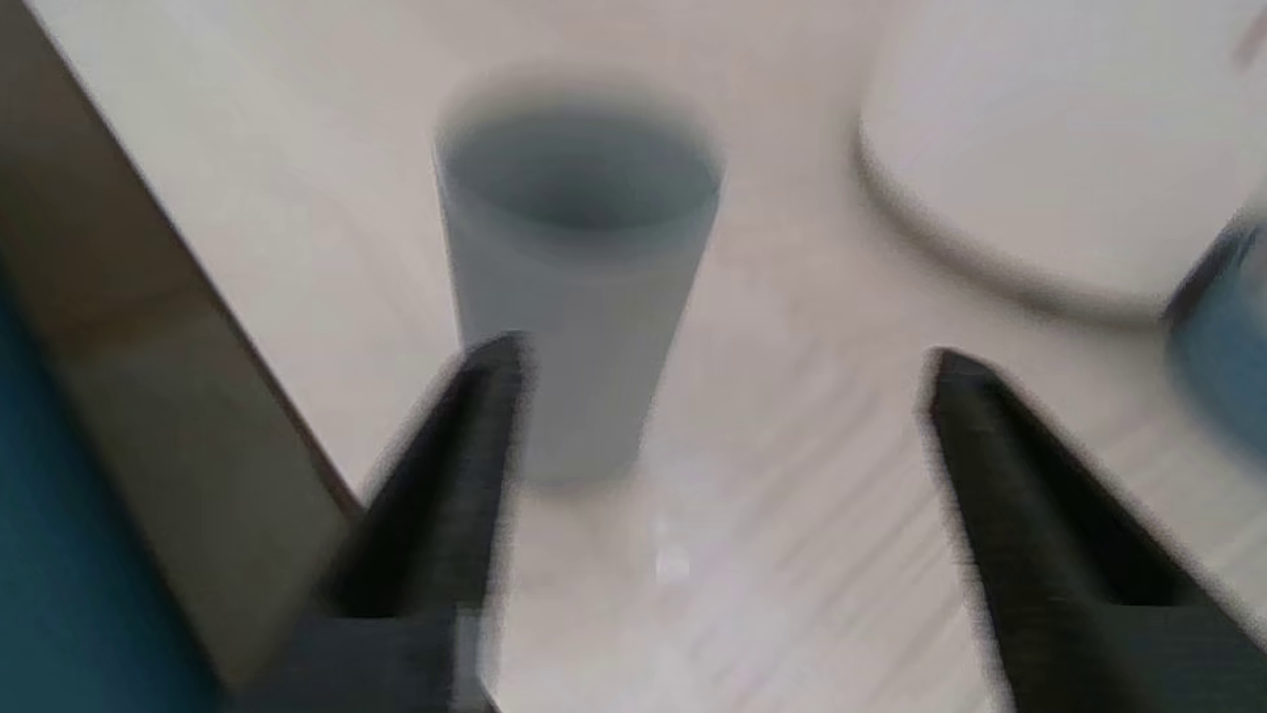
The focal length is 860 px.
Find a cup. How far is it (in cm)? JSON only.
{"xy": [579, 268], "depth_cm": 20.5}
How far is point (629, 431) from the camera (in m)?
0.28
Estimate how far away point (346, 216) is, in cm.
36.6
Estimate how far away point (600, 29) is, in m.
0.51
